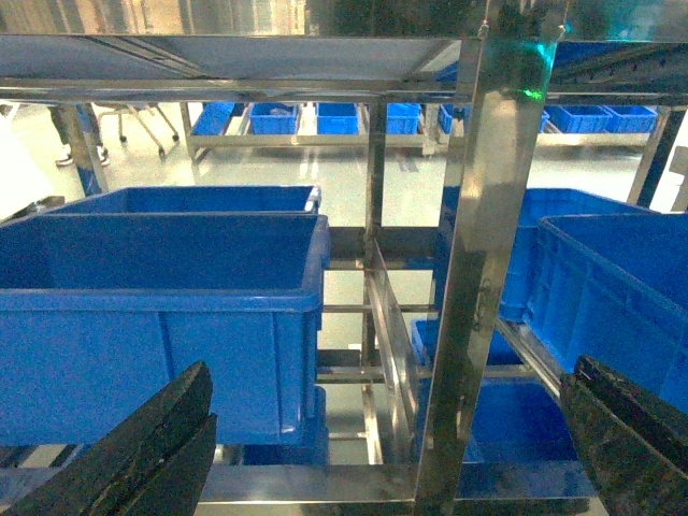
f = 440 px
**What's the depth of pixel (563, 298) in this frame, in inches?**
Approx. 22.1 in

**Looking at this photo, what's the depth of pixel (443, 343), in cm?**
Approx. 30.1 cm

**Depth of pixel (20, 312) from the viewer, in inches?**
Approx. 14.7 in

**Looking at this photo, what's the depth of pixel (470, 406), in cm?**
Approx. 33.2 cm

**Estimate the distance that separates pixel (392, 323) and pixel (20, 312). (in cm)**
Approx. 48.6 cm

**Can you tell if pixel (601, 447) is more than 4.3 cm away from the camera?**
Yep

